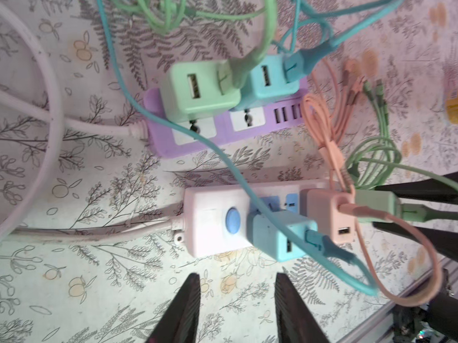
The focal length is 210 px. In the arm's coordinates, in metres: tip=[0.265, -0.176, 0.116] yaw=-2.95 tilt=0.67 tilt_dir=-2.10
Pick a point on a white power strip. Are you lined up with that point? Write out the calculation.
White power strip: pixel (210, 224)
Going straight down, the gripper lands at: (187, 235)
Offset right in the picture ~ 0.018 m
Offset up in the picture ~ 0.007 m
Picture right, in the arm's axes = (cos(yaw), sin(yaw)) = (cos(-2.95), sin(-2.95)) = (-0.982, -0.190)
Picture up, in the arm's axes = (-sin(yaw), cos(yaw)) = (0.190, -0.982)
Move = offset right * picture right + offset up * picture up = 0.018 * (-0.982, -0.190) + 0.007 * (0.190, -0.982) = (-0.016, -0.010) m
New position = tip + move = (0.265, -0.176) + (-0.016, -0.010) = (0.249, -0.186) m
Distance to move = sqrt((-0.016)**2 + (-0.010)**2) = 0.019 m
Lined up (within 0.02 m)? 0.019 < 0.02, so yes
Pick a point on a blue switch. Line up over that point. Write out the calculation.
Blue switch: pixel (232, 220)
Going straight down, the gripper lands at: (187, 235)
Offset right in the picture ~ 0.036 m
Offset up in the picture ~ 0.008 m
Picture right, in the arm's axes = (cos(yaw), sin(yaw)) = (cos(-2.95), sin(-2.95)) = (-0.982, -0.190)
Picture up, in the arm's axes = (-sin(yaw), cos(yaw)) = (0.190, -0.982)
Move = offset right * picture right + offset up * picture up = 0.036 * (-0.982, -0.190) + 0.008 * (0.190, -0.982) = (-0.034, -0.015) m
New position = tip + move = (0.265, -0.176) + (-0.034, -0.015) = (0.231, -0.191) m
Distance to move = sqrt((-0.034)**2 + (-0.015)**2) = 0.037 m
Lined up before the move (within 0.02 m)? 0.037 >= 0.02, so no
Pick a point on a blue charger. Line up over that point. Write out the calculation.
Blue charger: pixel (279, 234)
Going straight down, the gripper lands at: (187, 235)
Offset right in the picture ~ 0.052 m
Offset up in the picture ~ 0.005 m
Picture right, in the arm's axes = (cos(yaw), sin(yaw)) = (cos(-2.95), sin(-2.95)) = (-0.982, -0.190)
Picture up, in the arm's axes = (-sin(yaw), cos(yaw)) = (0.190, -0.982)
Move = offset right * picture right + offset up * picture up = 0.052 * (-0.982, -0.190) + 0.005 * (0.190, -0.982) = (-0.050, -0.015) m
New position = tip + move = (0.265, -0.176) + (-0.050, -0.015) = (0.215, -0.191) m
Distance to move = sqrt((-0.050)**2 + (-0.015)**2) = 0.052 m
Lined up before the move (within 0.02 m)? 0.052 >= 0.02, so no
